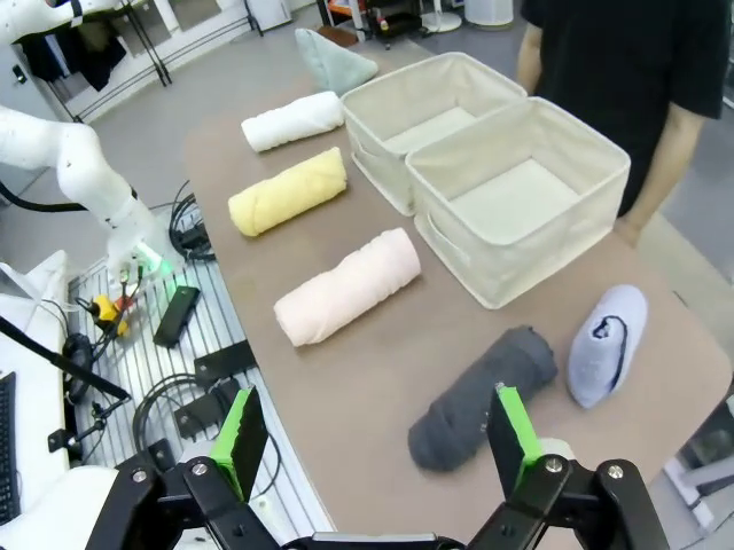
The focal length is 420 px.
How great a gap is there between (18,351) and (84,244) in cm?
182.9

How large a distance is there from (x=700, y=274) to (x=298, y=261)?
173.5 cm

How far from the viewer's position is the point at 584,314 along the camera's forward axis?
1.792 ft

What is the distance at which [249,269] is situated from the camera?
712 millimetres

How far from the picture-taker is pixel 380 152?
63.9cm

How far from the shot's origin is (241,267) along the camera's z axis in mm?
720

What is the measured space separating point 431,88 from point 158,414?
86.7 cm

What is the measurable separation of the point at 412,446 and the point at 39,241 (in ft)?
11.146

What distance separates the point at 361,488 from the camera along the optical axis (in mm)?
486

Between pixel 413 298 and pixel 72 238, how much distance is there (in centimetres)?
281.4

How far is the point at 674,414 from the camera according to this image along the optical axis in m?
0.438

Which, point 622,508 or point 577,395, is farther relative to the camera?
point 577,395

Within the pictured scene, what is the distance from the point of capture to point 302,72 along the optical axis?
2.824 metres

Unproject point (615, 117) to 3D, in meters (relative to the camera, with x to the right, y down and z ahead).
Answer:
(0.449, -0.305, 0.620)

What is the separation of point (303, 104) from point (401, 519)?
31.32 inches

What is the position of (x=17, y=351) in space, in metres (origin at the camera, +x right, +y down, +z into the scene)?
(-0.961, 0.181, 0.842)

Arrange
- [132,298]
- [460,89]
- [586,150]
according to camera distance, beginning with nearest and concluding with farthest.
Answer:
[586,150] < [460,89] < [132,298]

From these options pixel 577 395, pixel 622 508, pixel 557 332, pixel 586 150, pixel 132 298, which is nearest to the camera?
pixel 622 508

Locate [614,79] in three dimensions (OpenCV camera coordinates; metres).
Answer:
(0.429, -0.359, 0.574)

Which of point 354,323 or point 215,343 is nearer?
point 354,323

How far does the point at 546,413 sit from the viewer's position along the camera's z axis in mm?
488

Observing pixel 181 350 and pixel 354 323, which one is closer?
pixel 354 323

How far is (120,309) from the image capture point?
2.836 ft
